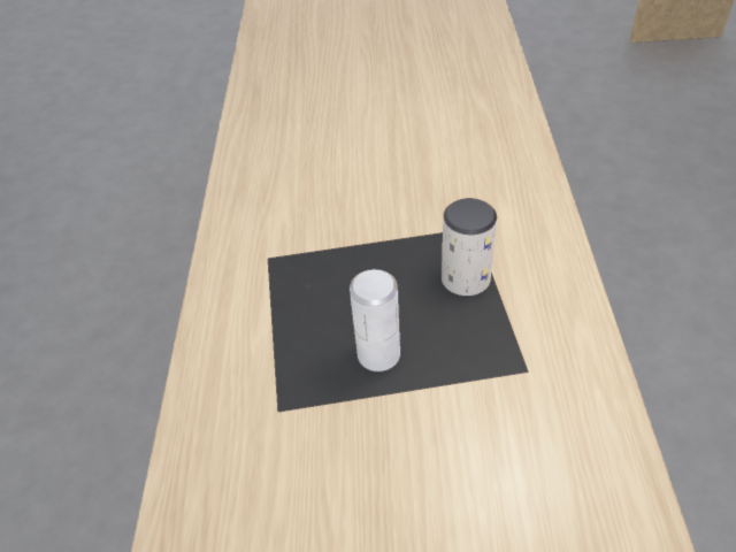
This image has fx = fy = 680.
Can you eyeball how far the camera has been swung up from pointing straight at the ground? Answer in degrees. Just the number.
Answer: 42
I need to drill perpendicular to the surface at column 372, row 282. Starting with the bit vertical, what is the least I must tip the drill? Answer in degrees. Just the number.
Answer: 0
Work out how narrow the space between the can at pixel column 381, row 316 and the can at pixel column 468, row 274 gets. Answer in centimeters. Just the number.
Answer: 11.1
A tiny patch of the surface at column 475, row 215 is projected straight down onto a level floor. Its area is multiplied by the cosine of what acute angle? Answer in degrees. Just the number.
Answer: 0
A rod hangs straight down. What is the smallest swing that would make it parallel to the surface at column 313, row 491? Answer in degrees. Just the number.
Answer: 90
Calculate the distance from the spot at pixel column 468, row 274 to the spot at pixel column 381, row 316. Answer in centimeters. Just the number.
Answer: 17.1
